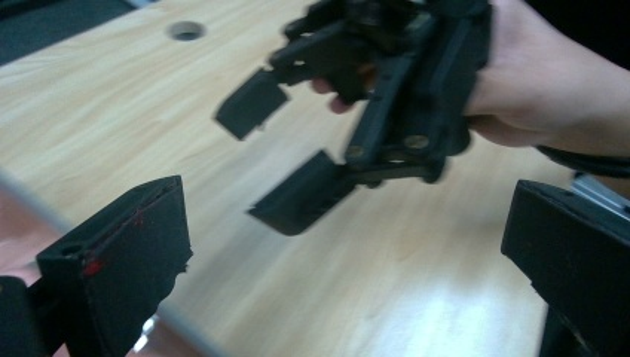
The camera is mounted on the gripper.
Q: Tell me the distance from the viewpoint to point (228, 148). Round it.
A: 0.34 m
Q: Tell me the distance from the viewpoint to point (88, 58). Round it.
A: 0.39 m
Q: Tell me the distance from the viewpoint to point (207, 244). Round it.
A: 0.27 m
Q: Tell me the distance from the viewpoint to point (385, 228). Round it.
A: 0.30 m
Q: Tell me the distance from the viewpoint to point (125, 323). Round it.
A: 0.06 m
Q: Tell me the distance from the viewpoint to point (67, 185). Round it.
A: 0.29 m
